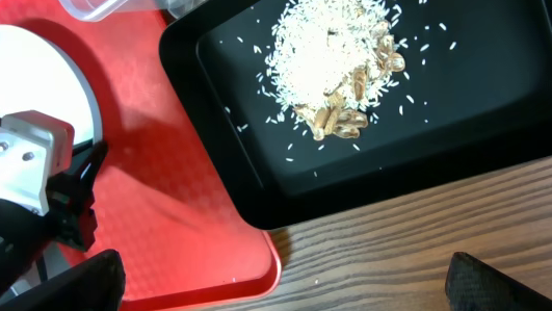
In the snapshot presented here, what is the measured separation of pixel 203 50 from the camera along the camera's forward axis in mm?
297

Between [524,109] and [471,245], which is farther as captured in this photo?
[471,245]

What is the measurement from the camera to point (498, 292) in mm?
73

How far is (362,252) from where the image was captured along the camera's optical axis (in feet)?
1.05

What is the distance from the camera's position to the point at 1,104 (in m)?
0.40

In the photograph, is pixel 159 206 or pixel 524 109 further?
pixel 159 206

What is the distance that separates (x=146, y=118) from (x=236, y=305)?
23.6 centimetres

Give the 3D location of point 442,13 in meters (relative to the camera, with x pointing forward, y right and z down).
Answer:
(0.227, 0.116, -0.099)

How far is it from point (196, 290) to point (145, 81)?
0.816 feet

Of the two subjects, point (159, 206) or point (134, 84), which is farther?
point (159, 206)

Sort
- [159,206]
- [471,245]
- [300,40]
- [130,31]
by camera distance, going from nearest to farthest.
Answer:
1. [300,40]
2. [471,245]
3. [130,31]
4. [159,206]

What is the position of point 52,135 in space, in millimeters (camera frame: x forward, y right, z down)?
(247, -162, -15)

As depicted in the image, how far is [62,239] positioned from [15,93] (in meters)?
0.20

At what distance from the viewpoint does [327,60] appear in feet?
0.83

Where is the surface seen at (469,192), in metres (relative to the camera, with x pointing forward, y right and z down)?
(0.267, 0.156, 0.030)

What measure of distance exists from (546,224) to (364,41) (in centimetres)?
20.1

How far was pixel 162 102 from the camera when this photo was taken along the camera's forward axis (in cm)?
33.1

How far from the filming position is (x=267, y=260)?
1.170ft

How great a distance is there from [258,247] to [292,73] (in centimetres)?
18.4

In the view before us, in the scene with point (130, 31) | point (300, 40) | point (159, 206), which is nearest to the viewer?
point (300, 40)

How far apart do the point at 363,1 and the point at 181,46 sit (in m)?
0.15

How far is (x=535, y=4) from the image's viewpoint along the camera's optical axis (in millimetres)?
209

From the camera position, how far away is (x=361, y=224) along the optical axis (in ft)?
1.01
